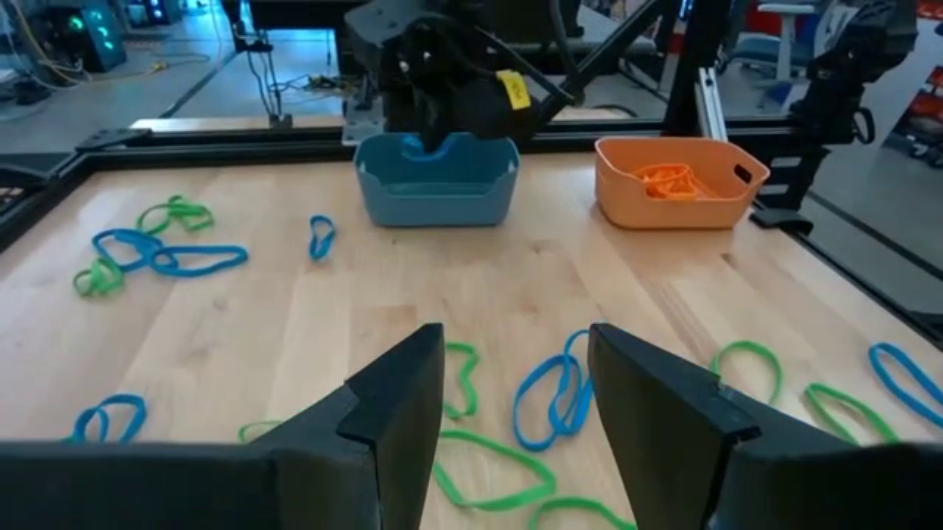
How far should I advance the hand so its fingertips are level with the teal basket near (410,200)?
13.2 inches
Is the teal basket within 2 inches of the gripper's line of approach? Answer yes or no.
No
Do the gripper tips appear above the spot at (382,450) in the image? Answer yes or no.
Yes
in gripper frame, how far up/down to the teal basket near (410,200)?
Down: 1.4 inches
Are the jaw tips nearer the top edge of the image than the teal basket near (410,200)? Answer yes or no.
No
